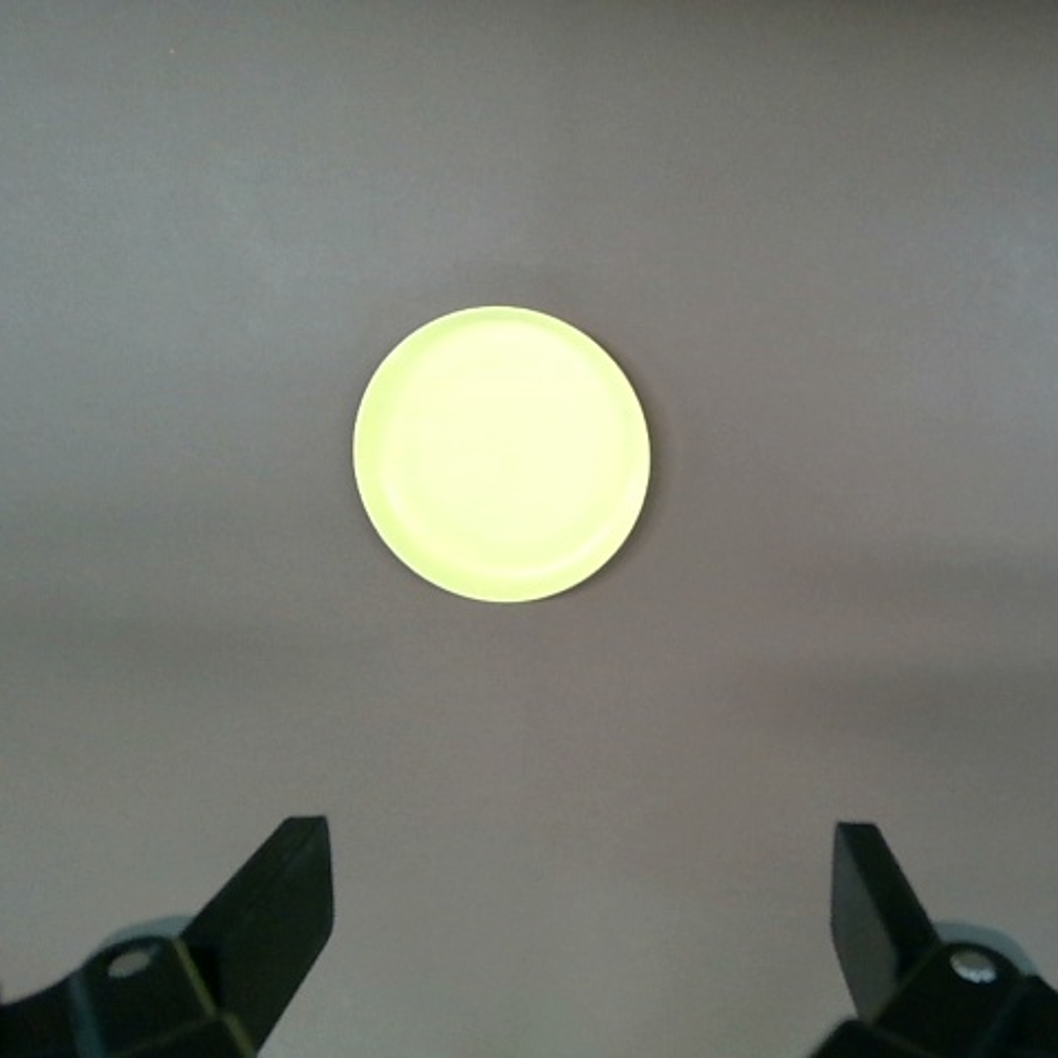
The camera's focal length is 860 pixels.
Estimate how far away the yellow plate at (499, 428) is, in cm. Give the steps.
Physical size ≈ 18.5 cm
Opposite edges: (353, 454), (649, 454)
Apparent size = 649 - 353 = 296 px
Depth = focal length · physical size / apparent size = 860 · 18.5 / 296 = 53.8 cm
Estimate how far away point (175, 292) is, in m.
0.53
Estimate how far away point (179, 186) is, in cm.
52.1
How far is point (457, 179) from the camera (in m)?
0.52
